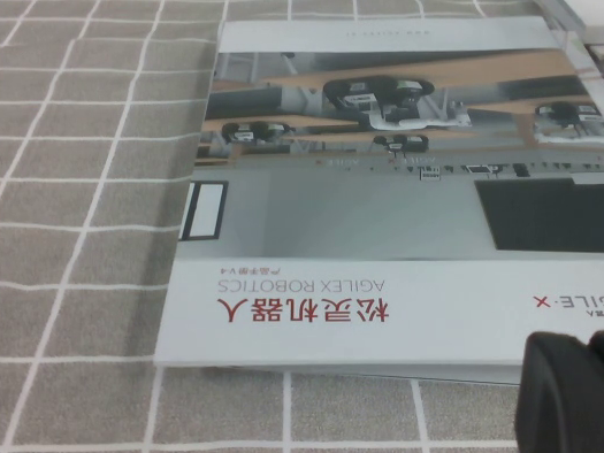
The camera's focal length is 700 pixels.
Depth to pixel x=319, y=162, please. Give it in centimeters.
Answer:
34.4 cm
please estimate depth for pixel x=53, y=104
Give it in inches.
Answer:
17.1 in
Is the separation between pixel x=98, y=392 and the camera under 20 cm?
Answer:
No
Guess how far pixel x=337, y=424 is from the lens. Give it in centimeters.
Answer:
25.0 cm
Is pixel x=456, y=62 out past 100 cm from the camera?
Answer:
No
